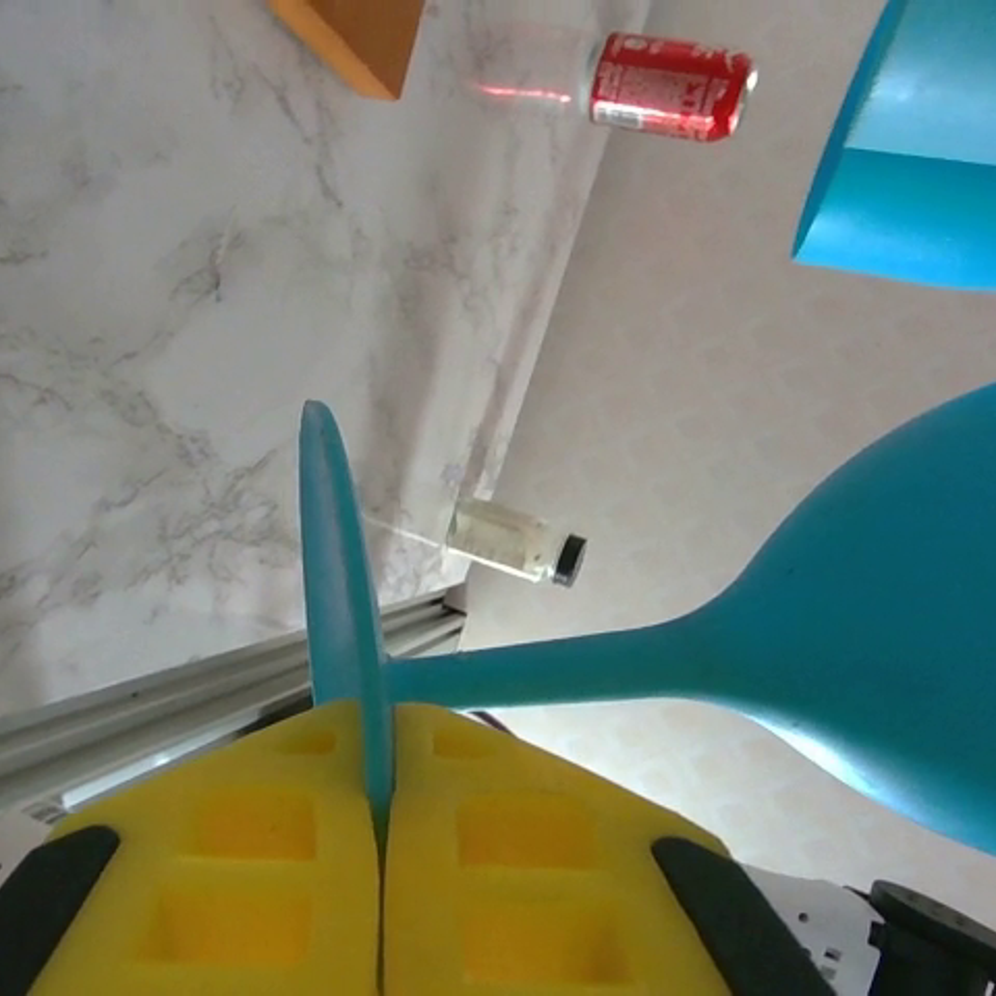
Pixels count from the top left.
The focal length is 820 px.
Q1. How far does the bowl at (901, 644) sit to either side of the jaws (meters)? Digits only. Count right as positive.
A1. 0.071

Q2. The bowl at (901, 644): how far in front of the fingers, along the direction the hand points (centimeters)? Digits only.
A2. 1.9

